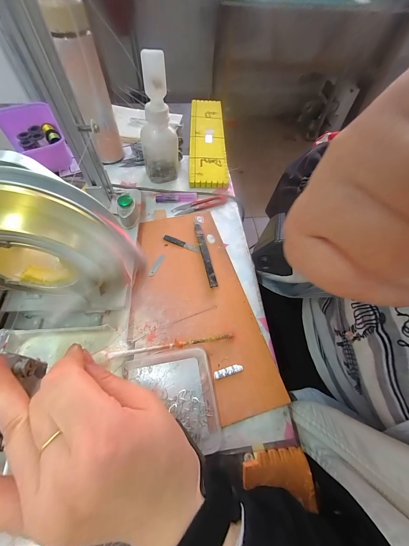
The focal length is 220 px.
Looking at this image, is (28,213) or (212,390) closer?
(28,213)

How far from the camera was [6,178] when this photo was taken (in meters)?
0.138

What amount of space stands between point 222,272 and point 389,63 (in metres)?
2.132

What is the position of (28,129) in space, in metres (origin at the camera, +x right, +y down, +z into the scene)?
(-0.375, -0.306, 0.471)

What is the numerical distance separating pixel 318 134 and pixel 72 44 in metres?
1.897

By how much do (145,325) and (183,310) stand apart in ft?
0.182

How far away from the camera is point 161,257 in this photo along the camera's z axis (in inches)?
14.06

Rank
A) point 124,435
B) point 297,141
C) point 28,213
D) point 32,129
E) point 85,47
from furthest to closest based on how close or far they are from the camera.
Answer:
point 297,141 → point 32,129 → point 85,47 → point 28,213 → point 124,435

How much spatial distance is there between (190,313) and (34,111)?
54.6 cm

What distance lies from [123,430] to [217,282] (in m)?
0.229

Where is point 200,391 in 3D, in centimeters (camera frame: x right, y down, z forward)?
(-0.4, 13.9, 25.8)

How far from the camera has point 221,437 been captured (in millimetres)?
240

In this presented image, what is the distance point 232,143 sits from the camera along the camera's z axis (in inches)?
68.45

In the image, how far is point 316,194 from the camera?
9.5 centimetres

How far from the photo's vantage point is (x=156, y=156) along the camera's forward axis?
1.316ft

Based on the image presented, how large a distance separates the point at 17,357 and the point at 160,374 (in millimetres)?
155

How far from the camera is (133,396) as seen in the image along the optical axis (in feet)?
0.499

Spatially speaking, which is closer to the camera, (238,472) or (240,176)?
(238,472)

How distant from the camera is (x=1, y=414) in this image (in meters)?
0.121

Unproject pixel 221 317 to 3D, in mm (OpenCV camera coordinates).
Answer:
(24, 63, 309)

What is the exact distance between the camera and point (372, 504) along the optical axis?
16.8 cm

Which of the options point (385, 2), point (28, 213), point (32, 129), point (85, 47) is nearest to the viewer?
point (28, 213)

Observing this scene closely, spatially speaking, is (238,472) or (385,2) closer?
(238,472)
